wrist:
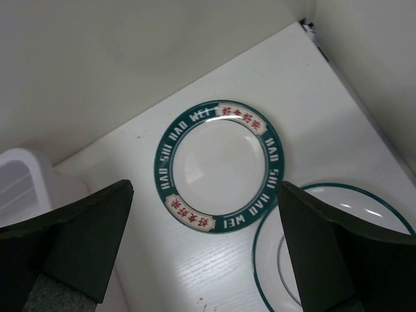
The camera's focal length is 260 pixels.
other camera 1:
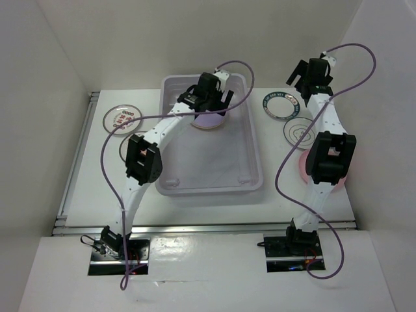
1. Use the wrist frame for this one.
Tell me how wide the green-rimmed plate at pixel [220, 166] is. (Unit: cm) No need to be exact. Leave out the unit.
18
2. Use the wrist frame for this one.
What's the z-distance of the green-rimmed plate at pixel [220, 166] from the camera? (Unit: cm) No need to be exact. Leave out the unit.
35
